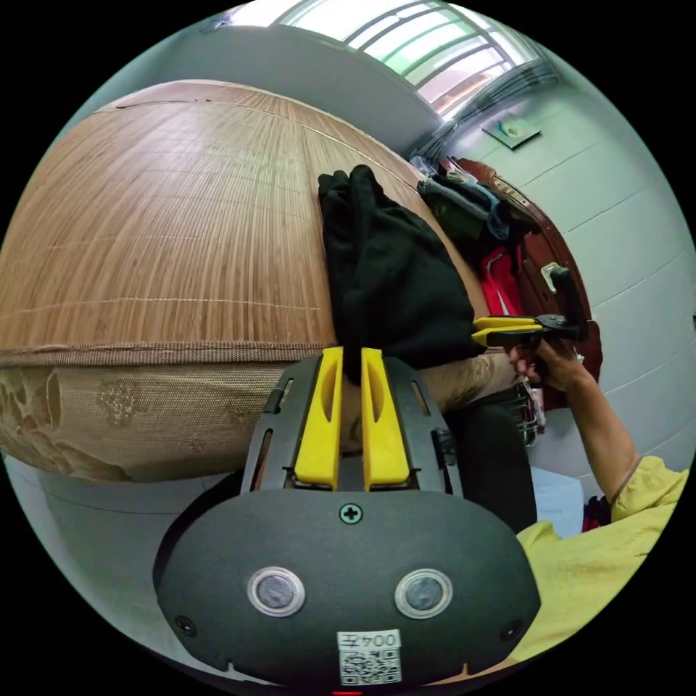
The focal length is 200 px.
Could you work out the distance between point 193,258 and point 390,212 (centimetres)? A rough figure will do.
Just about 31 centimetres.
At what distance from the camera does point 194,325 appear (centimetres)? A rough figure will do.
Around 14 centimetres.
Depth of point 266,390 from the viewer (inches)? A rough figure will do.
The camera is 7 inches from point 266,390.
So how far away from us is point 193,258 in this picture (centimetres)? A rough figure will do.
It's 15 centimetres away.
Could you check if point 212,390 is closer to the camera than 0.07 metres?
no
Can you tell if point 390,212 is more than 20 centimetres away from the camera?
yes
